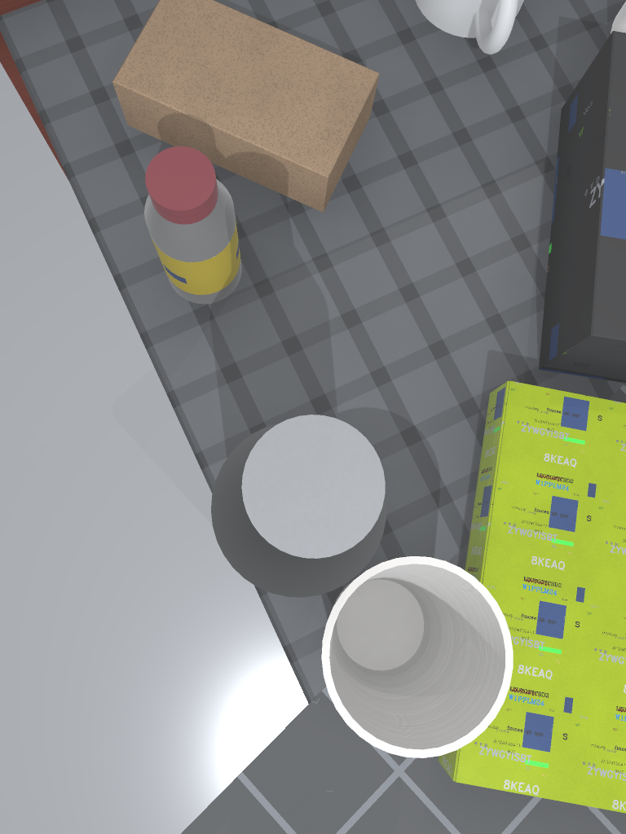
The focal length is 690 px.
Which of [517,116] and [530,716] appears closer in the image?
[530,716]

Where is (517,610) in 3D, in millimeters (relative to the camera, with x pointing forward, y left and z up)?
(337, -100, -95)

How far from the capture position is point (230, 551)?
22.3 cm

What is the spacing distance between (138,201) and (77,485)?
0.900 m

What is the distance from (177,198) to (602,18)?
0.323 meters

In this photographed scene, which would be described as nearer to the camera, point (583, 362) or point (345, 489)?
point (345, 489)

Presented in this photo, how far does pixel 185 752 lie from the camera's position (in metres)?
1.138

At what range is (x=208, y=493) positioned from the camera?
1215 millimetres

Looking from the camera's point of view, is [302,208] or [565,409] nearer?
[565,409]

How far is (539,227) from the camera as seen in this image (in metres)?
0.409

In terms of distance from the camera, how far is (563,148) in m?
0.407

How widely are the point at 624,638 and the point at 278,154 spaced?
0.991 feet

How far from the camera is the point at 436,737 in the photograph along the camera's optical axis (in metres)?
0.267

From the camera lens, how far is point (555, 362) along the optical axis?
0.374 meters

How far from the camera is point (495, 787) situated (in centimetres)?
32.2

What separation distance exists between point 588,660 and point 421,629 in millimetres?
82

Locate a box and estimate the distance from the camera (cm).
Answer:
(247, 97), 36.9 cm

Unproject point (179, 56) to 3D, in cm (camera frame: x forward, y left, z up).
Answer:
(37.1, 7.2, 19.4)
